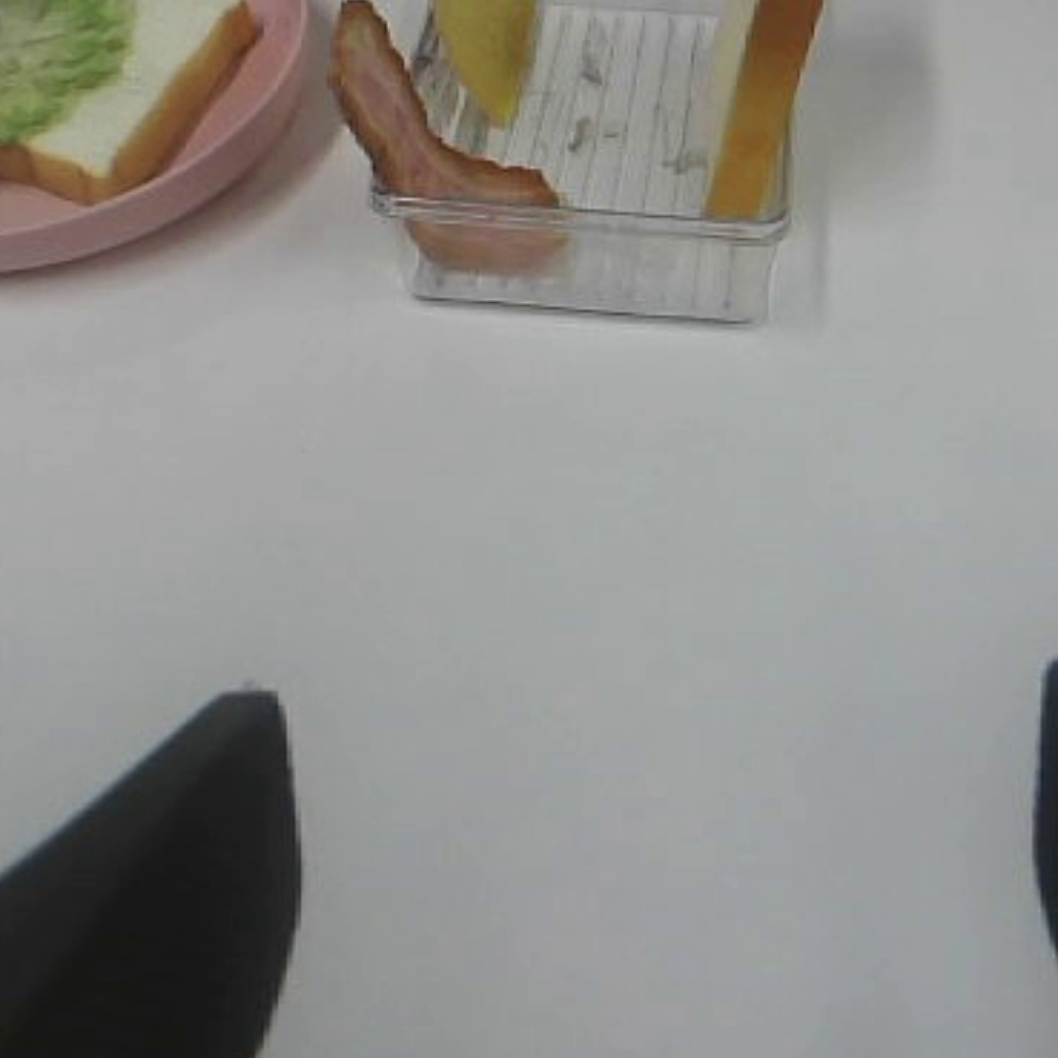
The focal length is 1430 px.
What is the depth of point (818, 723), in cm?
37.9
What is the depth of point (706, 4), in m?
0.58
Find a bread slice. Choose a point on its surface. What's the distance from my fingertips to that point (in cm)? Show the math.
Where the fingertips would meet: pixel (648, 773), depth ≈ 12.0 cm
Bread slice: pixel (118, 136), depth ≈ 49.4 cm
Ahead = object depth − fingertip depth = 49.4 − 12.0 = 37.4 cm
Right of the fingertips ≈ -18.1 cm
Down from the fingertips ≈ -12.2 cm
Total distance = √(ahead² + right² + down²) = √(37.4² + (-18.1)² + (-12.2)²) = 43.3 cm
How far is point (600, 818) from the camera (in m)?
0.36
